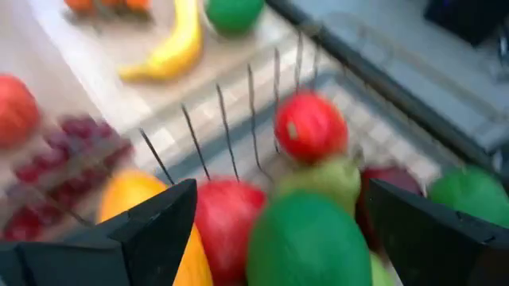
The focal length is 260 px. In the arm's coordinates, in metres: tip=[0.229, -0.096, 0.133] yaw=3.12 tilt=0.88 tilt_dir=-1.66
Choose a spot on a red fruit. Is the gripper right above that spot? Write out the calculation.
Red fruit: at (312, 129)
Spot straight below the gripper: (271, 208)
Offset right in the image ≈ 0.036 m
Offset up in the image ≈ 0.068 m
Image right, in the arm's axes = (cos(yaw), sin(yaw)) = (cos(3.12), sin(3.12)) = (-1.000, 0.022)
Image up, in the arm's axes = (-sin(yaw), cos(yaw)) = (-0.022, -1.000)
Move = offset right * image right + offset up * image up = 0.036 * (-1.000, 0.022) + 0.068 * (-0.022, -1.000) = (-0.037, -0.067) m
Goal = tip + move = (0.229, -0.096) + (-0.037, -0.067) = (0.192, -0.163) m
Length of the move = sqrt((-0.037)^2 + (-0.067)^2) = 0.077 m
Lined up (within 0.02 m)? 0.077 >= 0.02, so no
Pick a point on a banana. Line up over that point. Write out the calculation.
Banana: at (173, 58)
Spot straight below the gripper: (271, 208)
Offset right in the image ≈ -0.101 m
Offset up in the image ≈ 0.205 m
Image right, in the arm's axes = (cos(yaw), sin(yaw)) = (cos(3.12), sin(3.12)) = (-1.000, 0.022)
Image up, in the arm's axes = (-sin(yaw), cos(yaw)) = (-0.022, -1.000)
Move = offset right * image right + offset up * image up = -0.101 * (-1.000, 0.022) + 0.205 * (-0.022, -1.000) = (0.096, -0.207) m
Goal = tip + move = (0.229, -0.096) + (0.096, -0.207) = (0.325, -0.303) m
Length of the move = sqrt(0.096^2 + (-0.207)^2) = 0.228 m
Lined up already (within 0.02 m)? 0.228 >= 0.02, so no
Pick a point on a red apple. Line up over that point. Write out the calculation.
Red apple: at (393, 174)
Spot straight below the gripper: (271, 208)
Offset right in the image ≈ 0.108 m
Offset up in the image ≈ 0.045 m
Image right, in the arm's axes = (cos(yaw), sin(yaw)) = (cos(3.12), sin(3.12)) = (-1.000, 0.022)
Image up, in the arm's axes = (-sin(yaw), cos(yaw)) = (-0.022, -1.000)
Move = offset right * image right + offset up * image up = 0.108 * (-1.000, 0.022) + 0.045 * (-0.022, -1.000) = (-0.109, -0.043) m
Goal = tip + move = (0.229, -0.096) + (-0.109, -0.043) = (0.120, -0.139) m
Length of the move = sqrt((-0.109)^2 + (-0.043)^2) = 0.117 m
Lined up already (within 0.02 m)? 0.117 >= 0.02, so no
